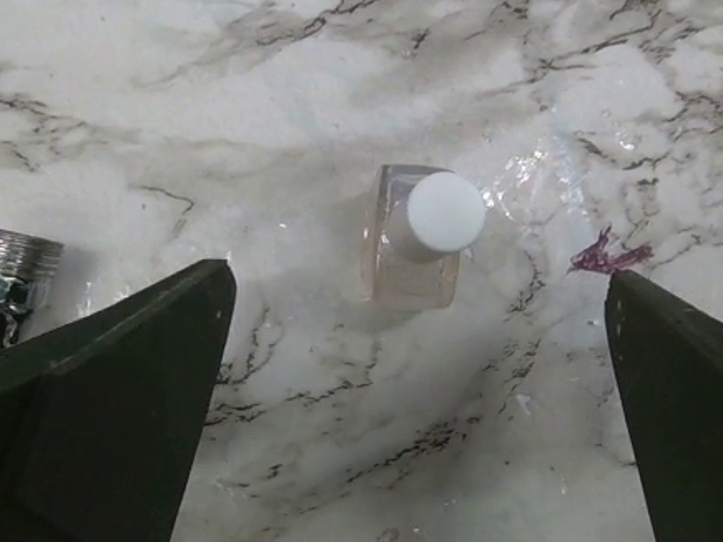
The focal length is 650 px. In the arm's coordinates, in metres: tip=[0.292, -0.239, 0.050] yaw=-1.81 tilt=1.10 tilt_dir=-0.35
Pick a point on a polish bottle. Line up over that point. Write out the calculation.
Polish bottle: at (426, 213)
Spot straight below the gripper: (412, 287)
Offset right in the image ≈ -0.003 m
Offset up in the image ≈ 0.011 m
Image right, in the arm's axes = (cos(yaw), sin(yaw)) = (cos(-1.81), sin(-1.81)) = (-0.237, -0.972)
Image up, in the arm's axes = (-sin(yaw), cos(yaw)) = (0.972, -0.237)
Move = offset right × image right + offset up × image up = -0.003 × (-0.237, -0.972) + 0.011 × (0.972, -0.237) = (0.011, 0.000) m
New position = tip + move = (0.292, -0.239) + (0.011, 0.000) = (0.303, -0.239) m
Length of the move = √(0.011² + 0.000²) = 0.011 m
Lined up before moving (within 0.02 m)? 0.011 < 0.02, so yes
